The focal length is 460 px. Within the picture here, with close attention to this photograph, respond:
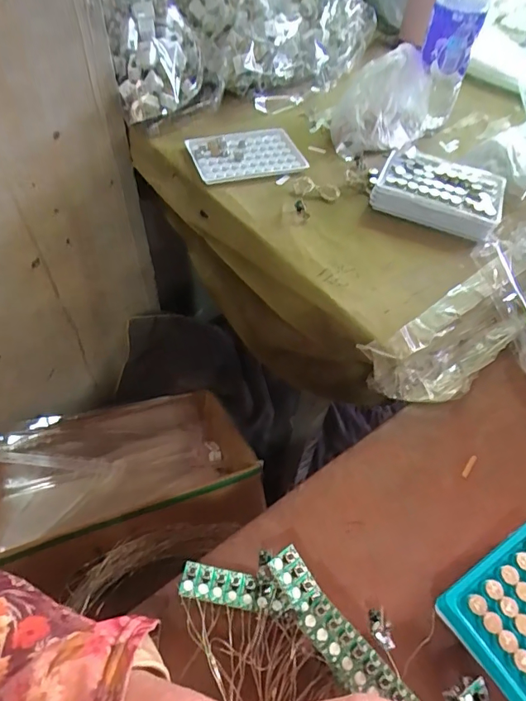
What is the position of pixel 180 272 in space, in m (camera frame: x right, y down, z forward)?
(-0.219, -0.208, 1.235)

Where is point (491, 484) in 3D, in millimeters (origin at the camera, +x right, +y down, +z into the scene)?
(181, 106, 367)

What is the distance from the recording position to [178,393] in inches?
33.04

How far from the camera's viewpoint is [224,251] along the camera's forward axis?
0.534 m

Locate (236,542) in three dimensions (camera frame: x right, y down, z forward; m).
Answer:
(-0.019, 0.136, 0.327)

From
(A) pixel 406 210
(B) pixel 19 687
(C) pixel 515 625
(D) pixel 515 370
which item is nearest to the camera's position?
(B) pixel 19 687

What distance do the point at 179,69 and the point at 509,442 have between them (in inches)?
22.57

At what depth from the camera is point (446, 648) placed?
297mm

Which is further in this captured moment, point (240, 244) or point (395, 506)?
point (240, 244)

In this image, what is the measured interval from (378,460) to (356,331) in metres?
0.113

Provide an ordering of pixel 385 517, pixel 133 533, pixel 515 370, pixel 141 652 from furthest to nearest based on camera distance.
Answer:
pixel 133 533, pixel 515 370, pixel 385 517, pixel 141 652

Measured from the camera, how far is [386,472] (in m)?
0.368

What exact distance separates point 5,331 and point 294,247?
46.6 cm

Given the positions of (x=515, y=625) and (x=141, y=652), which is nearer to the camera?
(x=141, y=652)

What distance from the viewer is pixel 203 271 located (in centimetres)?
67.1

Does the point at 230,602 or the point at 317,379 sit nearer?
the point at 230,602

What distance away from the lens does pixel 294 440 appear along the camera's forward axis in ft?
2.177

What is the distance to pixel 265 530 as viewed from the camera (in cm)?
33.4

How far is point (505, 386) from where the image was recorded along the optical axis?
430mm

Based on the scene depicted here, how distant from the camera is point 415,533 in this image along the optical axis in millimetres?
339

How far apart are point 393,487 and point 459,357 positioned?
0.517 feet

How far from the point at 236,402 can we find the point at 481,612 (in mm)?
592

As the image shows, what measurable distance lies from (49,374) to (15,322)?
12.7cm
